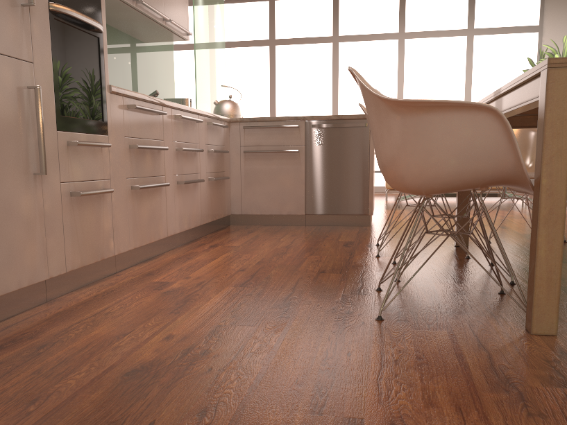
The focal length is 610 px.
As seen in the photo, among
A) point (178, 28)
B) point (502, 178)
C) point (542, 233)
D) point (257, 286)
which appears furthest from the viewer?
point (178, 28)

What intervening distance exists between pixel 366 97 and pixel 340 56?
8156 mm

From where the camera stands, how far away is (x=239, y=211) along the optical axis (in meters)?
5.23

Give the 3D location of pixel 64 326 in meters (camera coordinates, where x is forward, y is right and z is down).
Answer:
(1.98, -0.73, 0.38)

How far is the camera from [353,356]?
1.66 m

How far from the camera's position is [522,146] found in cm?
443

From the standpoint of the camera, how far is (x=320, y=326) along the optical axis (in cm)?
197

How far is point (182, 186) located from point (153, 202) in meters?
0.53

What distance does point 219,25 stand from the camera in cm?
775

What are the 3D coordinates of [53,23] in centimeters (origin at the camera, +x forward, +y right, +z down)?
(242, -90, -73)

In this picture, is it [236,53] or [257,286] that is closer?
[257,286]

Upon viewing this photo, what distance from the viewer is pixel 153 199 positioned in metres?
3.45

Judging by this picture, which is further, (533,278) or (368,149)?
(368,149)

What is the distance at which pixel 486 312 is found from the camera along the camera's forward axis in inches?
85.0

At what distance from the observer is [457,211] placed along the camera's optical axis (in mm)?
3821

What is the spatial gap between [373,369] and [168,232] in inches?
92.5

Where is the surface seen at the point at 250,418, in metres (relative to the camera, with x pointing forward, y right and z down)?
(1.25, -0.07, 0.43)

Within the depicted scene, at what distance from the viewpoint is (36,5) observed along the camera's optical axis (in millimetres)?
2303

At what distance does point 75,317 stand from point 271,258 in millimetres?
1481

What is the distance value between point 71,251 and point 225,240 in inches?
70.4

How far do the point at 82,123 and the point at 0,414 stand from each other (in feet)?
5.30

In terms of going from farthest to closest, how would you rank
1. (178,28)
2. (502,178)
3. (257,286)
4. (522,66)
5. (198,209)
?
(522,66)
(178,28)
(198,209)
(257,286)
(502,178)

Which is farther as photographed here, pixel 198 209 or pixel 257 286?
pixel 198 209
